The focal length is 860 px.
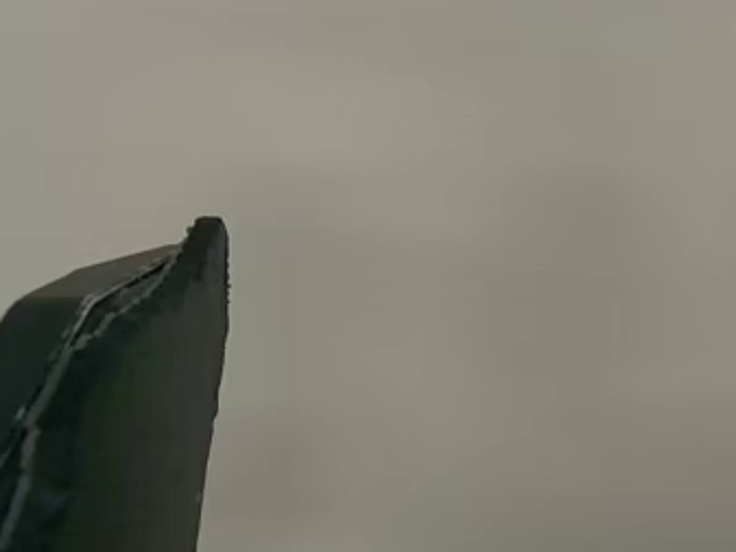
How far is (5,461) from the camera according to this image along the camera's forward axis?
6.0cm

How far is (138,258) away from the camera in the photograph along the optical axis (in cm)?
8.7

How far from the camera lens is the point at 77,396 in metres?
0.06

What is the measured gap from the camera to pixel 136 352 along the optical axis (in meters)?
0.07
